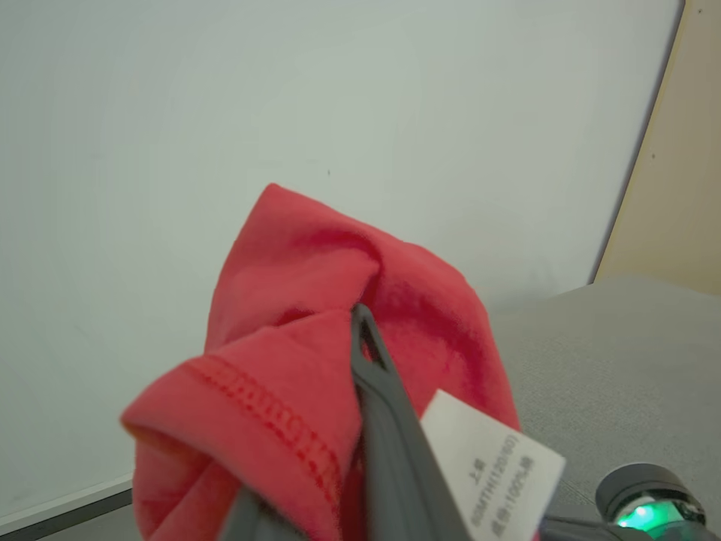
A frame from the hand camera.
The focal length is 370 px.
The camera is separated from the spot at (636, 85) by one hundred thirty-three centimetres.
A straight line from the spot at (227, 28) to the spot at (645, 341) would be eighty-six centimetres long.
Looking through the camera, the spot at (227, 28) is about fifty centimetres away.
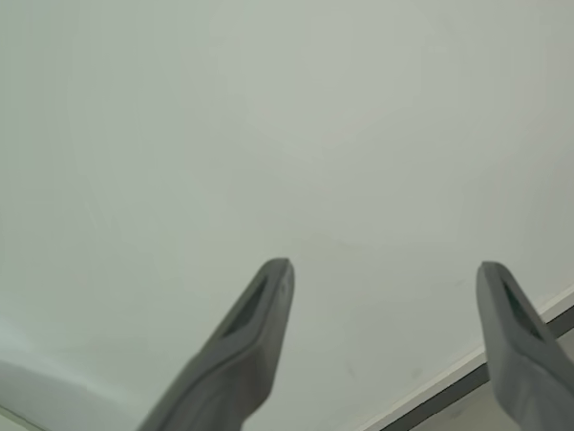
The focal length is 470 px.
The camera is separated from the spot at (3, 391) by one hundred eleven centimetres.
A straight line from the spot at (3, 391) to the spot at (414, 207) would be ninety-eight centimetres long.
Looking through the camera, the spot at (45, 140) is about seventy-five centimetres away.
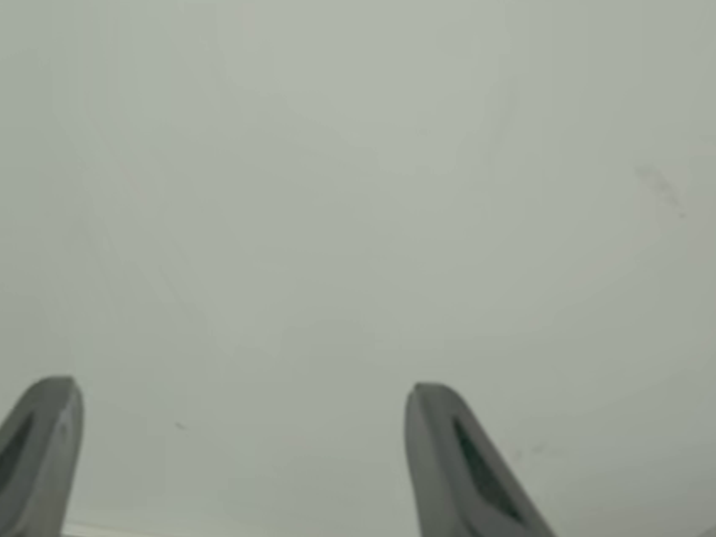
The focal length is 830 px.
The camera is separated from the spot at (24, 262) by sixty-seven centimetres.
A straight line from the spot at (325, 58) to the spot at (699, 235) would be twenty-nine centimetres long.
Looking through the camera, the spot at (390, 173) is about sixty-one centimetres away.
